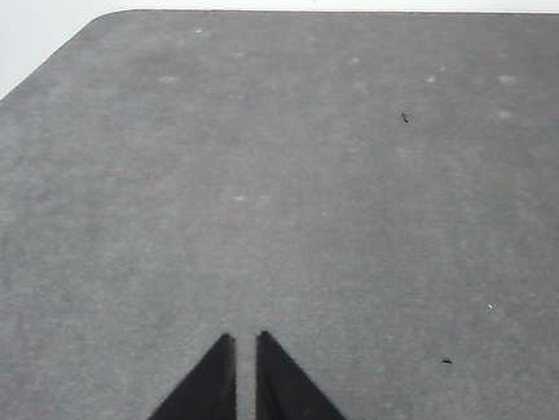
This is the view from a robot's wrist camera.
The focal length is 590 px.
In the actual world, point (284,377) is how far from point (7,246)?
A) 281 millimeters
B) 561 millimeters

A

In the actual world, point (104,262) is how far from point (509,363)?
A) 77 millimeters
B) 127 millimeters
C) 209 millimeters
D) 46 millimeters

C

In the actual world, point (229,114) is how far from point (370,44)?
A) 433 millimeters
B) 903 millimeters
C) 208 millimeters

C

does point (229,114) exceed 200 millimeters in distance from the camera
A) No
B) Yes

B

